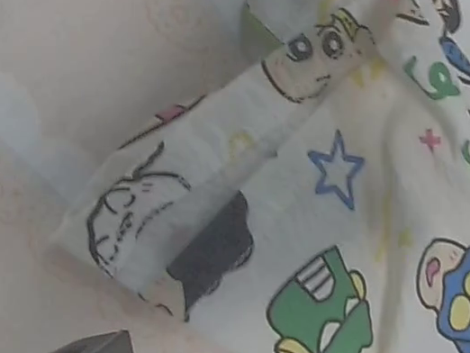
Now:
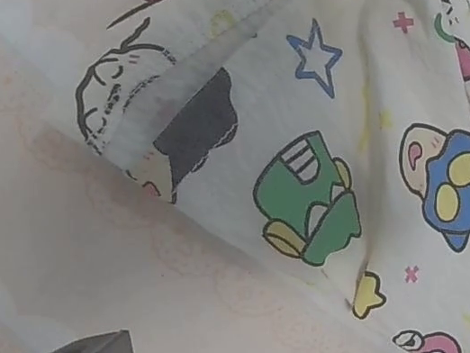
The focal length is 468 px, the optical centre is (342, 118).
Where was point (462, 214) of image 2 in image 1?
out of view
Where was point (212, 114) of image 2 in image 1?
[228, 240]
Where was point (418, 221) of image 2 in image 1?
[430, 332]
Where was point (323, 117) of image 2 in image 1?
[341, 230]
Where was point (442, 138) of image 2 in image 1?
[461, 251]
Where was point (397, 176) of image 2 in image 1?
[413, 292]
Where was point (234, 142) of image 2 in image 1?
[249, 265]
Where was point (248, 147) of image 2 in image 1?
[263, 268]
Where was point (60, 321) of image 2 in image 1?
out of view
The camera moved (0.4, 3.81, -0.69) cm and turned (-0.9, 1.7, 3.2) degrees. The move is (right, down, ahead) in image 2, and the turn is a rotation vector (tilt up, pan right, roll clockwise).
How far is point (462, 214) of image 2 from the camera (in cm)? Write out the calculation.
Same point in image 1: out of view, so can't triangulate
Estimated depth ≈ 18.4 cm
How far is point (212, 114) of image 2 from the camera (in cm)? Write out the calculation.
Same point in image 1: (228, 240)
Lens distortion: small
Without the rotation = (228, 240) rotated by (0.9, -1.7, -3.2) degrees = (221, 240)
Shift in y = 240 - 114 = 126 px
Pixels from centre = 240 - 118 = 122 px
Depth = (focal length * move down - pixels from centre * move ahead) / shift = (468 * 3.81 - 122 * (-0.69)) / 126 = (1783.08 - (-84.18)) / 126 = 1867.26 / 126 = 14.8 cm
